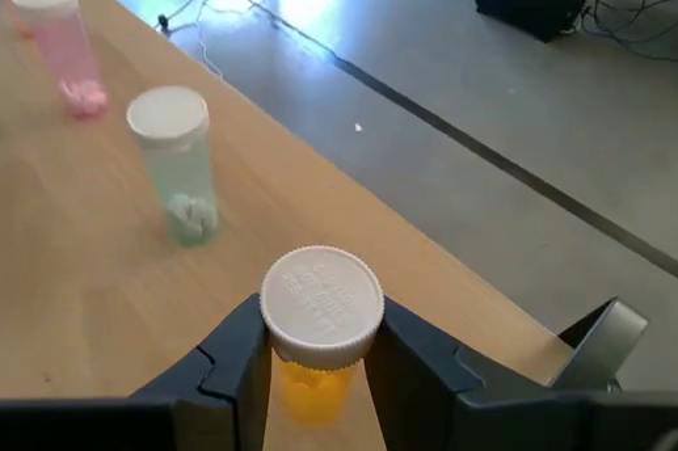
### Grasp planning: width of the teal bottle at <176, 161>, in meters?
0.023 metres

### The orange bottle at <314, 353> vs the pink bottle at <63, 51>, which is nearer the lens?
the orange bottle

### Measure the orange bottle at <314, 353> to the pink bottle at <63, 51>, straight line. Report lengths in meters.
0.195 metres

